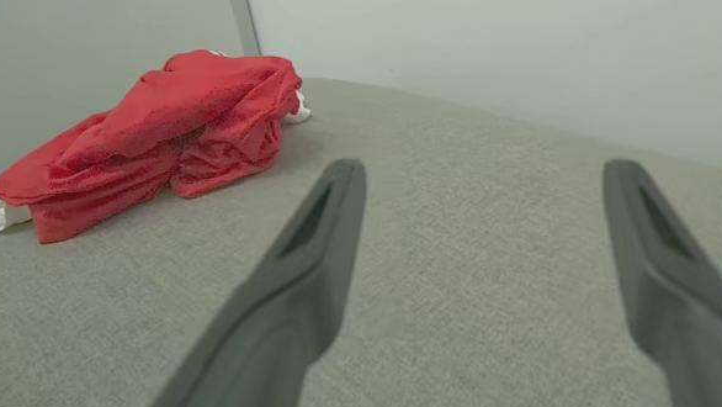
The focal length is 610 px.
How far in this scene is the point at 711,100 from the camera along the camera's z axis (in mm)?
536

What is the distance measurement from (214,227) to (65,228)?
101mm

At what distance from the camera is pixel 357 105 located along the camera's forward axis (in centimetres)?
58.1

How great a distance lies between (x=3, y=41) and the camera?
0.87m

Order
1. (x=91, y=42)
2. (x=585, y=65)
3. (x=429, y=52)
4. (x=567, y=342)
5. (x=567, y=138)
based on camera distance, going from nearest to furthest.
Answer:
(x=567, y=342) < (x=567, y=138) < (x=585, y=65) < (x=429, y=52) < (x=91, y=42)

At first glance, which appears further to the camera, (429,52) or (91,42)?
(91,42)

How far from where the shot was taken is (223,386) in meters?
0.07

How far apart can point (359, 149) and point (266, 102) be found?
3.34 inches

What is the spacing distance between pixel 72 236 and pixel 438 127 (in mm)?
273

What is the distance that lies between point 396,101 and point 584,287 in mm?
327

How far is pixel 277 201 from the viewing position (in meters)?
0.42

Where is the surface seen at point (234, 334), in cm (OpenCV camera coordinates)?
(-1.5, 1.6, 8.0)

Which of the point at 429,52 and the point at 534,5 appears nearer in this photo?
the point at 534,5

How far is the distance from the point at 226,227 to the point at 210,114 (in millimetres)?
83

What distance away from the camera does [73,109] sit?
3.148 feet

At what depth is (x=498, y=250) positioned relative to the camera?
0.33m

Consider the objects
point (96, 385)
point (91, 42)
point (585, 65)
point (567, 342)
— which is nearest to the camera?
point (567, 342)

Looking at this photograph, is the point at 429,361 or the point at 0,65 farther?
the point at 0,65

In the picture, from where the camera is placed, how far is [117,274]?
0.39 m

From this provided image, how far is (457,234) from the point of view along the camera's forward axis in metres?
0.35

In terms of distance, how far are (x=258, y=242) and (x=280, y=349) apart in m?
0.31

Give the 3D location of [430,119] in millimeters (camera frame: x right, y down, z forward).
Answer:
(61, -76, 530)

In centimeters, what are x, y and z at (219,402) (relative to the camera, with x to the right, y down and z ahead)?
(-1.5, 2.2, 7.2)
